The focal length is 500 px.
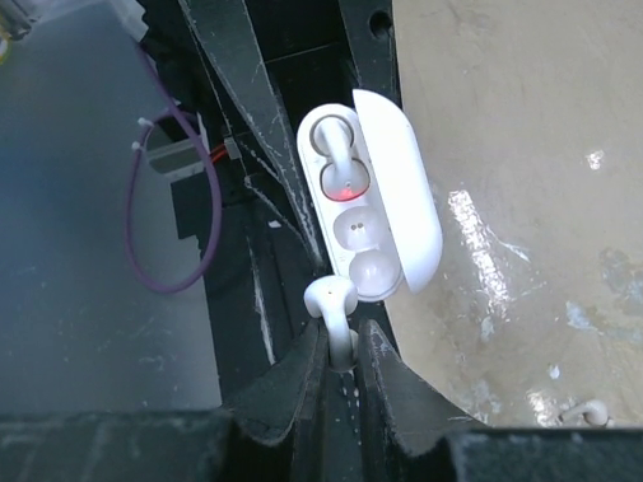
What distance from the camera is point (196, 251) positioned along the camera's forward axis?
0.47 meters

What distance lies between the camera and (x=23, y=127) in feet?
1.96

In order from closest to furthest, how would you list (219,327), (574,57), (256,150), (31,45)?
(256,150) → (219,327) → (574,57) → (31,45)

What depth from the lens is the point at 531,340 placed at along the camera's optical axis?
1.233ft

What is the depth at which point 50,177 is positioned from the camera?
55.6cm

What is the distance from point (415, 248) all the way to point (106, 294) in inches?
16.01

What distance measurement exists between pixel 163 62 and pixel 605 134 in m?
0.38

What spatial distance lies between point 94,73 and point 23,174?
5.66 inches

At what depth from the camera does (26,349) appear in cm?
47.6

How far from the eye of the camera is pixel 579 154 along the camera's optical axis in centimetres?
42.9

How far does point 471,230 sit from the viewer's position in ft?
1.39

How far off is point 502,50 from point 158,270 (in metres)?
0.40

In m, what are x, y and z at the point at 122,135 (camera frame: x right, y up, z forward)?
(-0.213, 0.113, 0.554)

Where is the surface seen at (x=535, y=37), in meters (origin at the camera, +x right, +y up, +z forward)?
(0.211, 0.201, 0.490)

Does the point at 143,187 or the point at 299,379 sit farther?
the point at 143,187

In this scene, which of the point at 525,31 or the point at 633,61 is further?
the point at 525,31

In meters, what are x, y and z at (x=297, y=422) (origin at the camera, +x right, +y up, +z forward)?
(-0.003, -0.026, 0.070)

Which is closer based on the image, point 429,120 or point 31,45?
point 429,120

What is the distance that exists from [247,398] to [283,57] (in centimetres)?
15.3

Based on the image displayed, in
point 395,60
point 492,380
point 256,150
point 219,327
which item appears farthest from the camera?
point 219,327

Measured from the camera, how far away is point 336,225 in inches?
6.45

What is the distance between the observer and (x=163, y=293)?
463mm

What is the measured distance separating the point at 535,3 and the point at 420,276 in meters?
0.48
